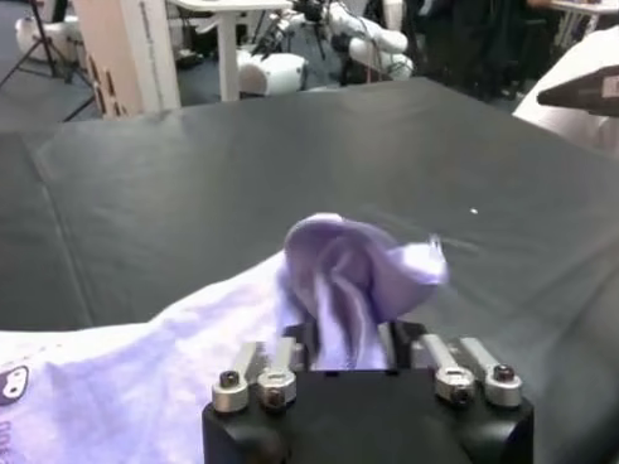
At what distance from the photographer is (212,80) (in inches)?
125.35

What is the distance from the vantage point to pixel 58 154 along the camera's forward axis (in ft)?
1.535

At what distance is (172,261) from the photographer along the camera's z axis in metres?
0.343

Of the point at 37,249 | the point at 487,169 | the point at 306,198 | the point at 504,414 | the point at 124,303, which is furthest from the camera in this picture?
the point at 487,169

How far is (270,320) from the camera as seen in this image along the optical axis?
0.853ft

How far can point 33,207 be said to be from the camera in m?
0.388

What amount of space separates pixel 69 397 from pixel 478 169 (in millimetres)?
471

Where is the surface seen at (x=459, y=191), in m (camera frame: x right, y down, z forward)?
(0.171, -0.047, 0.461)

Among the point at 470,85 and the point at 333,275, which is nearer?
the point at 333,275

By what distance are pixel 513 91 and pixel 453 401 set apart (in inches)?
137.05

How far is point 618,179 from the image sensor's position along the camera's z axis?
1.672 feet

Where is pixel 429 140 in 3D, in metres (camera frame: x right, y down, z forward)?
(0.168, -0.127, 0.569)

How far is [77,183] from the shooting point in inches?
16.74

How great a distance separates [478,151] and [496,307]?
0.974ft

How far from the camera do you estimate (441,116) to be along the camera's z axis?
0.642 metres

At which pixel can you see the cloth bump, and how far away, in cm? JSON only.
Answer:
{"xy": [356, 272], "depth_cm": 23.6}

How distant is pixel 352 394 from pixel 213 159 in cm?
37.8

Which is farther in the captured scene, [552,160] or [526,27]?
[526,27]
